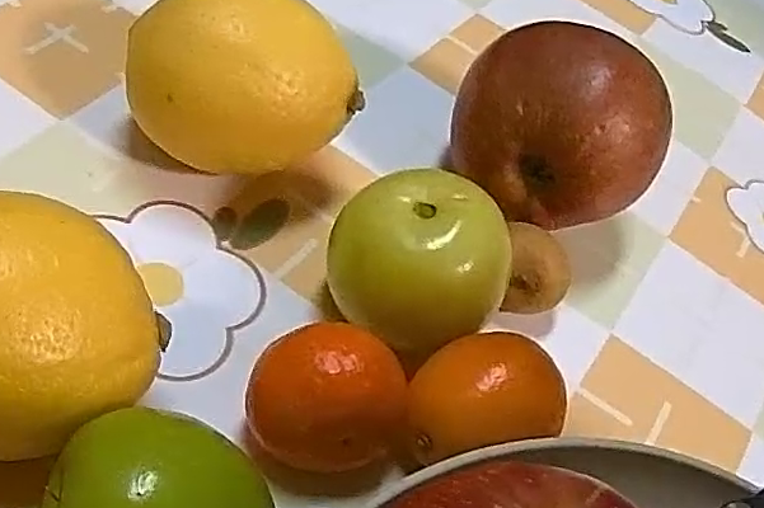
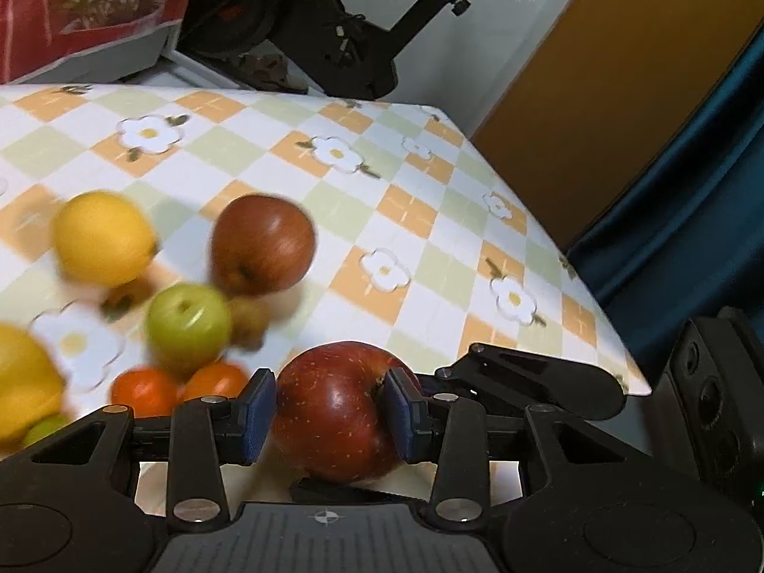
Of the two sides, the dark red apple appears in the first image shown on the right.
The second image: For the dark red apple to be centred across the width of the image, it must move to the right.
